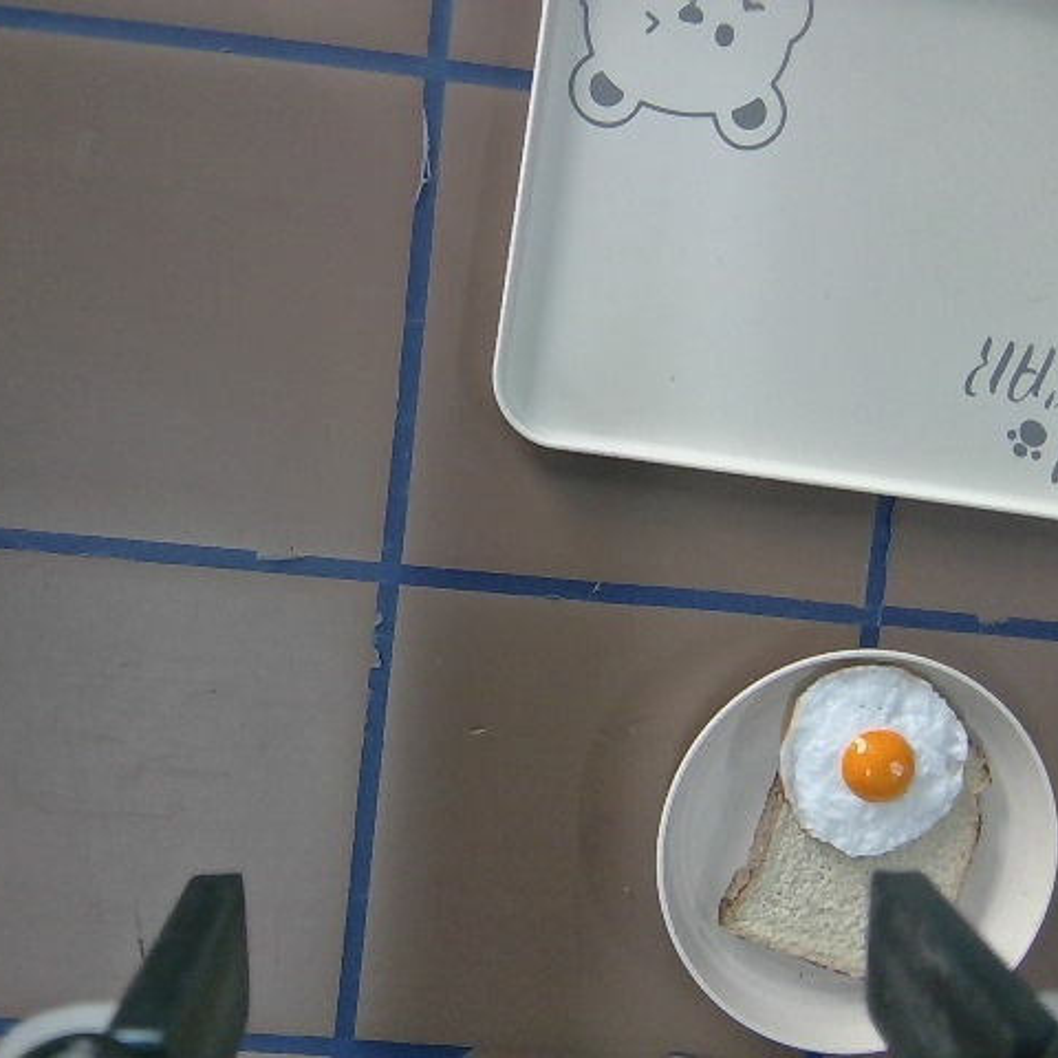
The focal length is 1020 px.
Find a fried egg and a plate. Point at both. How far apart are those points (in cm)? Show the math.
Fried egg: pixel (876, 743), depth ≈ 48.0 cm
Plate: pixel (803, 1003), depth ≈ 51.0 cm
Offset across the image ≈ 13.8 cm
Depth offset = 51.0 - 48.0 = 3.0 cm
Straight-line distance = √(offset across the image² + depth offset²) = √(13.8² + 3.0²) = 14.1 cm
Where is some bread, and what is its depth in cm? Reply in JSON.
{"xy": [799, 902], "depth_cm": 49.7}
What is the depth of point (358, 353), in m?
0.48
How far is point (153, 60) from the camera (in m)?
0.47
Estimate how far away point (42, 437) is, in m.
0.48
